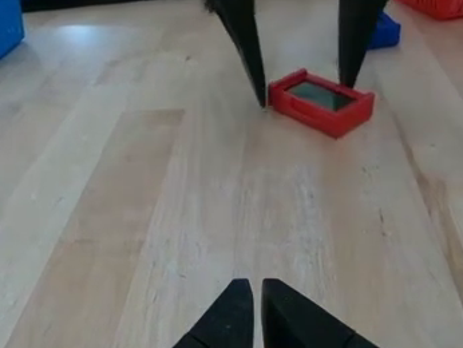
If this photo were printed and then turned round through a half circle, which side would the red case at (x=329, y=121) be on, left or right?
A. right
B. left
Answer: B. left
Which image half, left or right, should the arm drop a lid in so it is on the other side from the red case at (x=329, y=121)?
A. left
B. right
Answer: A. left
